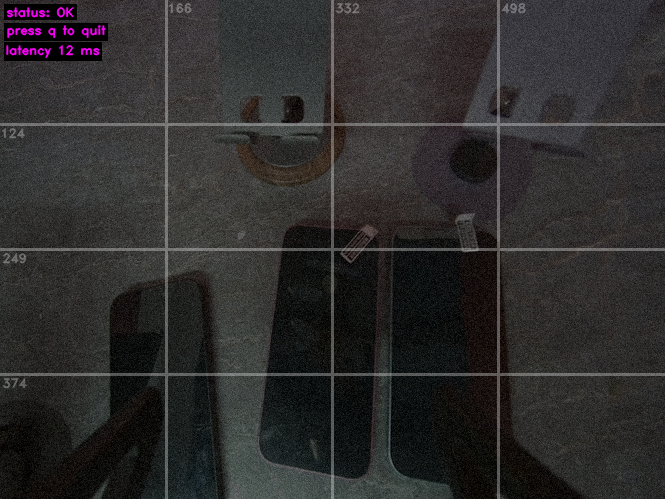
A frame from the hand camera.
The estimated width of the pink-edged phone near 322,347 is 2.7in.
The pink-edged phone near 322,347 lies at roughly 7.4in from the camera.
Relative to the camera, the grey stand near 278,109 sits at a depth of 7.1in.
